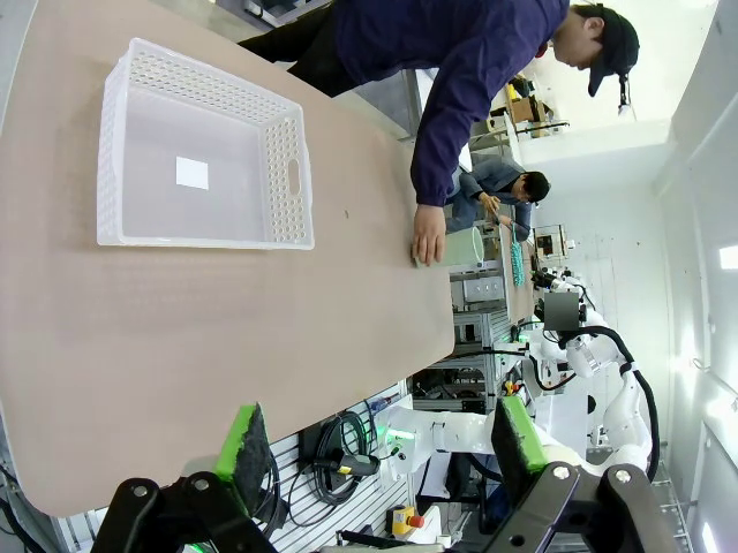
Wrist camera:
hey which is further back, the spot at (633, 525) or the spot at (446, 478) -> the spot at (446, 478)
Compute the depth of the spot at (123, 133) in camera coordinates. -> approx. 32.0 cm
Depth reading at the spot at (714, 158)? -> approx. 242.0 cm
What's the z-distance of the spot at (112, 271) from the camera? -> approx. 37.0 cm
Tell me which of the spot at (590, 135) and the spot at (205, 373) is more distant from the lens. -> the spot at (590, 135)
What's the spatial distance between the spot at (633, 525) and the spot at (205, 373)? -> approx. 47.1 cm
